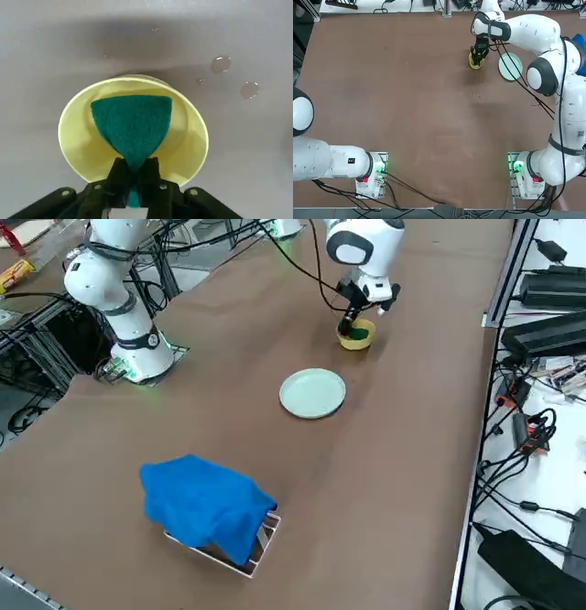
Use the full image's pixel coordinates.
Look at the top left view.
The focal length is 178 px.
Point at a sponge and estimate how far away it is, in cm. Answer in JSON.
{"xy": [132, 121], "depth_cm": 13.1}
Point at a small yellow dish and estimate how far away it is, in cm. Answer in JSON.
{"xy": [77, 141], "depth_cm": 15.8}
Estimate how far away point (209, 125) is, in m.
0.184
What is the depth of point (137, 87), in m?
0.159
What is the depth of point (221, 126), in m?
0.183
